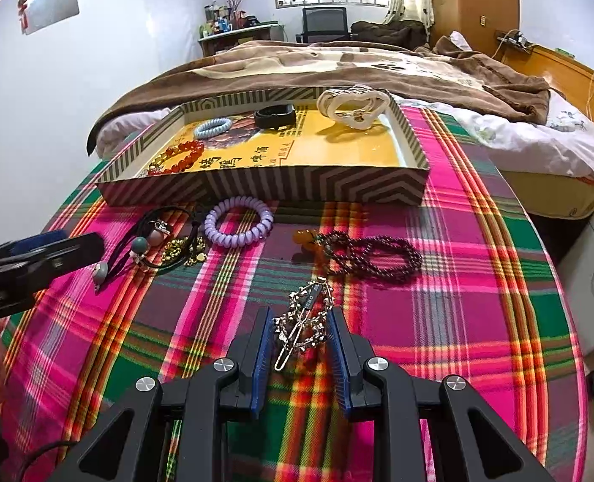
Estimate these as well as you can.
Pixel column 250, row 449 nearer to the lens than pixel column 315, row 112?
yes

Pixel column 126, row 64 nearer to the lens than pixel column 420, row 360?
no

Pixel column 352, row 70 nearer to the lens than pixel column 504, row 314?
no

